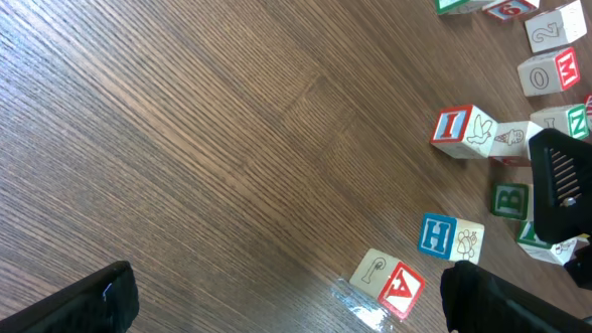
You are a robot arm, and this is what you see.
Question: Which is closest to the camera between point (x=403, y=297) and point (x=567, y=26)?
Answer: point (x=403, y=297)

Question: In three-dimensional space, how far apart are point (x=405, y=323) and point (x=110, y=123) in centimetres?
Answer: 24.1

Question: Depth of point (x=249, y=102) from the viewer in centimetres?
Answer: 19.2

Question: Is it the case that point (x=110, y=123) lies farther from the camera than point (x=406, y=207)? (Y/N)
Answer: N

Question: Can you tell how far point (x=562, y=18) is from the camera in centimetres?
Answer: 27.0

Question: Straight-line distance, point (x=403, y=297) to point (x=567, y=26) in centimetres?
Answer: 26.4

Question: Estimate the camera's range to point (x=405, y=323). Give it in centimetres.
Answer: 24.7

